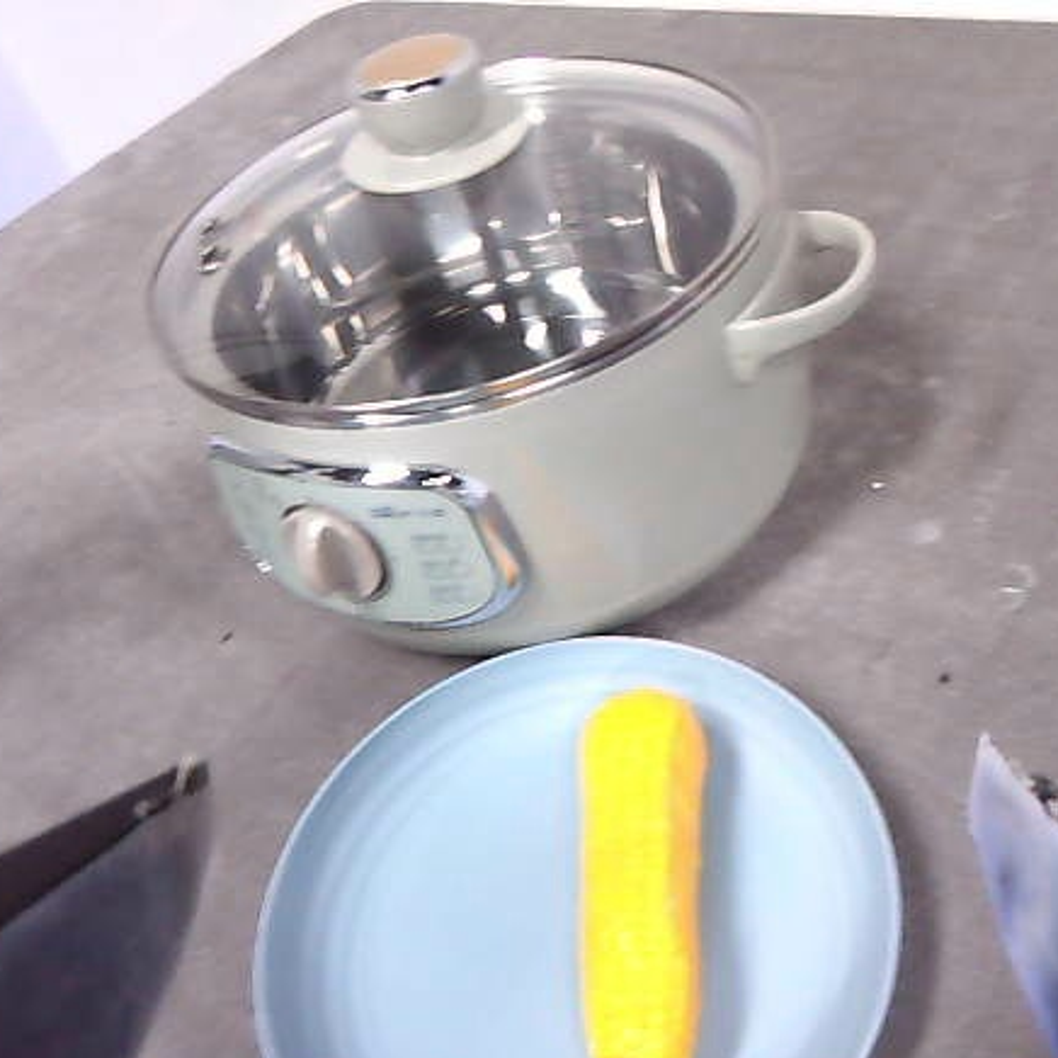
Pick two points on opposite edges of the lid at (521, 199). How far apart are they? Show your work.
True size ≈ 23.4 cm
Opposite edges: (153, 318), (758, 123)
Size in the image = √((758 − 153)² + (318 − 123)²) = 636 px
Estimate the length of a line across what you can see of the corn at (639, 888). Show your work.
True size ≈ 3.5 cm
Opposite edges: (581, 888), (697, 888)
Size in the image = 697 − 581 = 116 px
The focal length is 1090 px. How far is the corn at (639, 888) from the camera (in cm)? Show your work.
Depth = focal length × true size ÷ size in the image = 1090 × 3.5 ÷ 116 = 32.9 cm
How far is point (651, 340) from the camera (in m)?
0.339
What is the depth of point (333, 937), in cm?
35.9
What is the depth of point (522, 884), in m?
0.362
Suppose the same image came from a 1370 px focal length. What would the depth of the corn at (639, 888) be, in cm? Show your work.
Depth = focal length × true size ÷ size in the image = 1370 × 3.5 ÷ 116 = 41.3 cm
